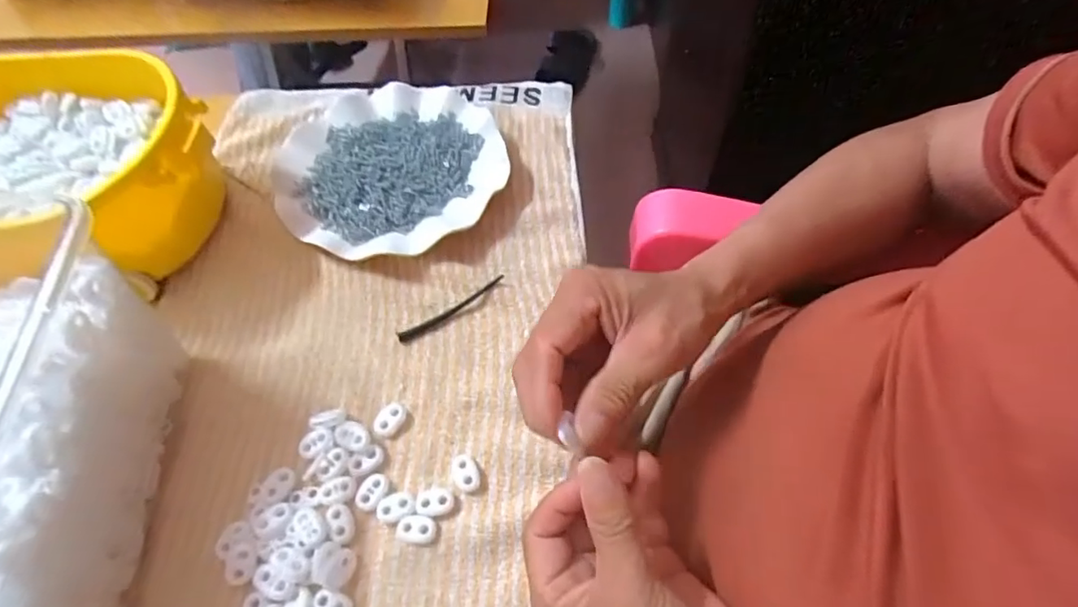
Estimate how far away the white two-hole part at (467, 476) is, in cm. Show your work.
Edge pixels: (465, 453), (465, 493)
True size ≈ 2.4 cm
Apparent size = 493 - 453 = 40 px
Focal length ≈ 560 px
Distance from the camera = focal length · true size / apparent size = 560 · 2.4 / 40 = 33.6 cm
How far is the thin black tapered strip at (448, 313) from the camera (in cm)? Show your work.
Edge pixels: (397, 339), (502, 279)
True size ≈ 8.7 cm
Apparent size = √((502 - 397)² + (339 - 279)²) = 121 px
Distance from the camera = focal length · true size / apparent size = 560 · 8.7 / 121 = 40.3 cm
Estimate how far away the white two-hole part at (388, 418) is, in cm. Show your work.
Edge pixels: (401, 403), (378, 437)
True size ≈ 2.6 cm
Apparent size = √((401 - 378)² + (437 - 403)²) = 41 px
Distance from the camera = focal length · true size / apparent size = 560 · 2.6 / 41 = 35.5 cm
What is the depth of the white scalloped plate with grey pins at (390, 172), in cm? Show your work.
Edge pixels: (271, 168), (511, 168)
True size ≈ 20.1 cm
Apparent size = 511 - 271 = 240 px
Distance from the camera = focal length · true size / apparent size = 560 · 20.1 / 240 = 46.9 cm
